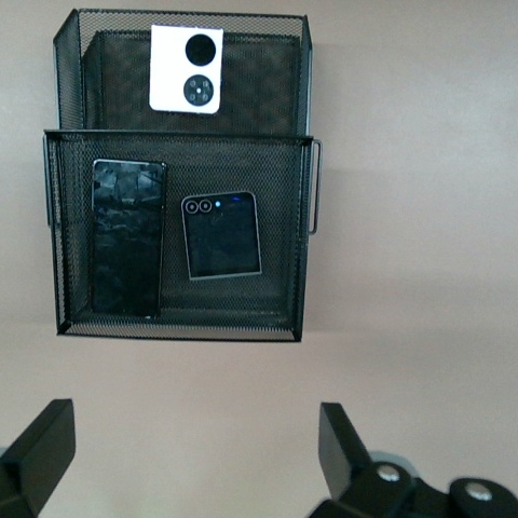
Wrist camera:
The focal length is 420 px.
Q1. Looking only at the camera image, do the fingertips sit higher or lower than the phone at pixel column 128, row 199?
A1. lower

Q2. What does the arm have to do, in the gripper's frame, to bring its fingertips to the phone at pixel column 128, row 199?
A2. left by 8.3cm / up by 9.1cm / forward by 25.5cm

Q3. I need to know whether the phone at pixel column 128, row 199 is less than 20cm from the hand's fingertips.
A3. no

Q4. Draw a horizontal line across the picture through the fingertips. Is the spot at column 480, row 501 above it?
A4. no

